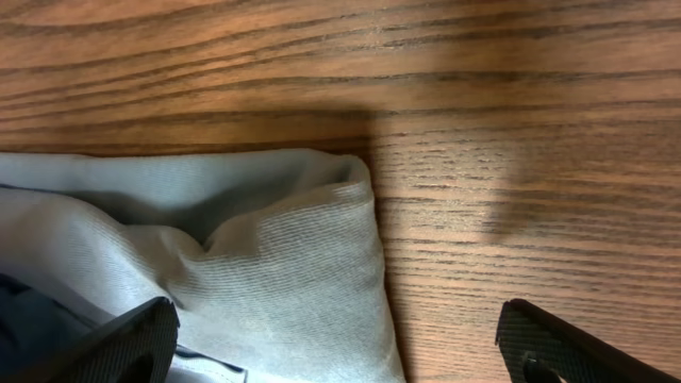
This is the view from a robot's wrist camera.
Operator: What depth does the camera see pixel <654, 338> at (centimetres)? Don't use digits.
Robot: eleven centimetres
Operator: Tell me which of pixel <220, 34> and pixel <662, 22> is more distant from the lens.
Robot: pixel <220, 34>
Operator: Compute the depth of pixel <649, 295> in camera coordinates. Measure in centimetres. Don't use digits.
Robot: ten centimetres
